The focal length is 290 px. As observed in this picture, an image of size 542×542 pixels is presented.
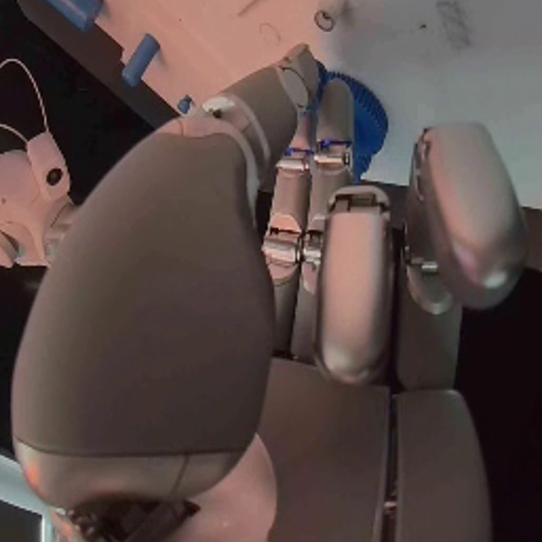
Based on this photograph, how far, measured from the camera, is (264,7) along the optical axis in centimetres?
13.0

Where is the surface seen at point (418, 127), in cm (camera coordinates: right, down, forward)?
(9.0, -6.3, 14.9)

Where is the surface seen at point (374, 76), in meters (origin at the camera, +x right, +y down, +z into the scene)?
(0.059, -0.082, 0.136)

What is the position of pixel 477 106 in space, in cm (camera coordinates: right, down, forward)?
(10.5, -5.8, 11.2)

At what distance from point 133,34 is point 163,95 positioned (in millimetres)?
100

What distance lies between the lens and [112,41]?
0.920ft

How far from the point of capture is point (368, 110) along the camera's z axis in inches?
5.74

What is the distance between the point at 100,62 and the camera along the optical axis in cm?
38.5

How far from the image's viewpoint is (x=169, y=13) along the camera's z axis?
0.549 ft

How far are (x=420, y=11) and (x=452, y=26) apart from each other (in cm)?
1.4

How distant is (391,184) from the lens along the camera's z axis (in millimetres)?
226

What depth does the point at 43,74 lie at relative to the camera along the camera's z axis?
0.728 meters

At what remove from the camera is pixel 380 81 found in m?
0.136

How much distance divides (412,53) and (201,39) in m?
0.156

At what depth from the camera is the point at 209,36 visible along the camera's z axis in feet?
0.581
